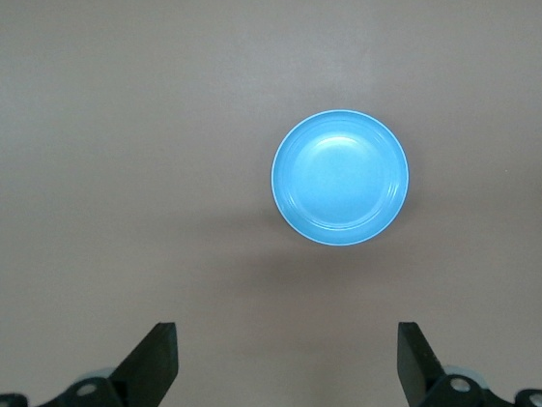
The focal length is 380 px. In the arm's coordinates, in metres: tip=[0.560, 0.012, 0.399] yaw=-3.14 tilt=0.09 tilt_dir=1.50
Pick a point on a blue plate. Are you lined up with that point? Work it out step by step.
Blue plate: pixel (340, 178)
Where the gripper would land: (307, 183)
Error right in the picture ≈ 0.050 m
Error up in the picture ≈ 0.006 m
Picture right, in the arm's axes = (cos(yaw), sin(yaw)) = (cos(-3.14), sin(-3.14)) = (-1.000, -0.002)
Picture up, in the arm's axes = (-sin(yaw), cos(yaw)) = (0.002, -1.000)
Move = error right × picture right + error up × picture up = 0.050 × (-1.000, -0.002) + 0.006 × (0.002, -1.000) = (-0.050, -0.006) m
Target = tip + move = (0.560, 0.012) + (-0.050, -0.006) = (0.510, 0.006) m
Distance to move = √((-0.050)² + (-0.006)²) = 0.050 m
Lined up (within 0.02 m)? 0.050 ≥ 0.02, so no
